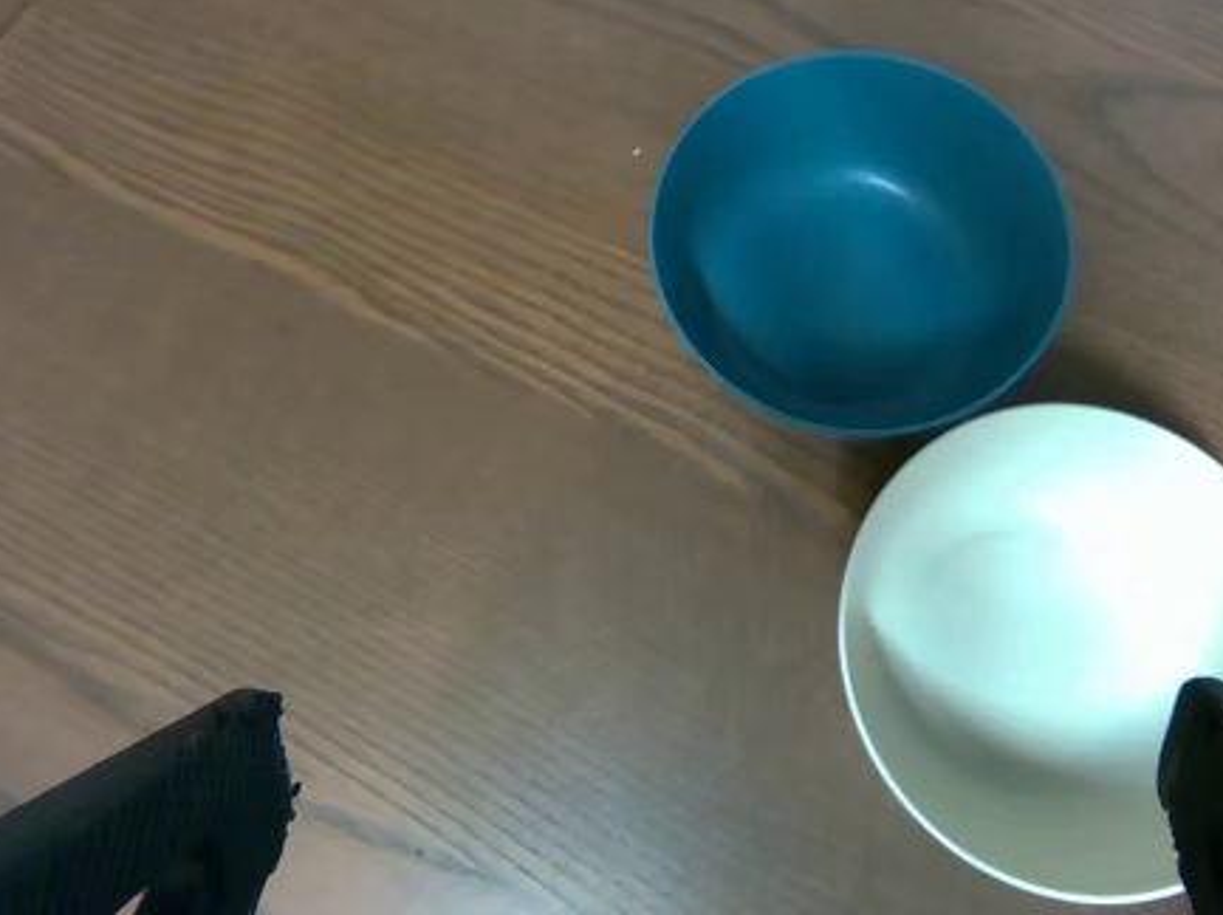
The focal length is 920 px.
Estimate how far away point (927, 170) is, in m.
0.419
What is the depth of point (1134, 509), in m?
0.366
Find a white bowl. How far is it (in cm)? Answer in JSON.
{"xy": [1074, 574], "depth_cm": 38.5}
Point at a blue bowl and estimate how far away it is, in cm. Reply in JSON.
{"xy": [860, 221], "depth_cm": 43.4}
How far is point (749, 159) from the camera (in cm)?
41.2
